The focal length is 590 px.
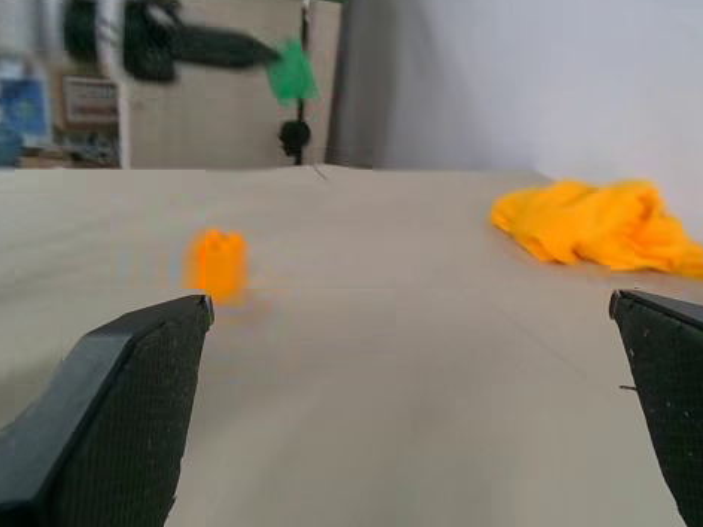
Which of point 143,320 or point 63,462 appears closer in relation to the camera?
point 63,462

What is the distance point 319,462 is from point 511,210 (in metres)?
0.433

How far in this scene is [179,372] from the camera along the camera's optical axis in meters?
0.089

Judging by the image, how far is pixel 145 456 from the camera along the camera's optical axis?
3.01 inches

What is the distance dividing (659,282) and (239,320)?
0.412m

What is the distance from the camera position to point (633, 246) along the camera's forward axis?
581mm

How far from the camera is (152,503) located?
3.08 inches

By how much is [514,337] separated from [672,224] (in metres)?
0.298

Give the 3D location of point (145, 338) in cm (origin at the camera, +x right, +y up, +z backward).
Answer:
(-2.7, -1.0, -7.9)

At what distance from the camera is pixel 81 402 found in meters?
0.067

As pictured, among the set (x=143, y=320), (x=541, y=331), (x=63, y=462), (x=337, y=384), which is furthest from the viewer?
(x=541, y=331)

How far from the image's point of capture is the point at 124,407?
2.81 inches

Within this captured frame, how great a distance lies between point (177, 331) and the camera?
0.290ft

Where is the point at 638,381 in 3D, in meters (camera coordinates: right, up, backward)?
(0.047, -0.019, -0.094)

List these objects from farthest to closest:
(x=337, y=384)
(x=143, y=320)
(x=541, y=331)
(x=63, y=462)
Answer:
(x=541, y=331) > (x=337, y=384) > (x=143, y=320) > (x=63, y=462)

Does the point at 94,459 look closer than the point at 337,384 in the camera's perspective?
Yes

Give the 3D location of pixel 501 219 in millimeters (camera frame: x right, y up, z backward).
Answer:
(166, 49, -643)

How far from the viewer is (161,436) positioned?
8.2 centimetres

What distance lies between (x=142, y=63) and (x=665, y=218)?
51.8cm

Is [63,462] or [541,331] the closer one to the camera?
[63,462]

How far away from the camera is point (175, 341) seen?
87 millimetres

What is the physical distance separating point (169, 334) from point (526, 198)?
59.0 cm

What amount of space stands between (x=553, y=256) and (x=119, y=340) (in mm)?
539
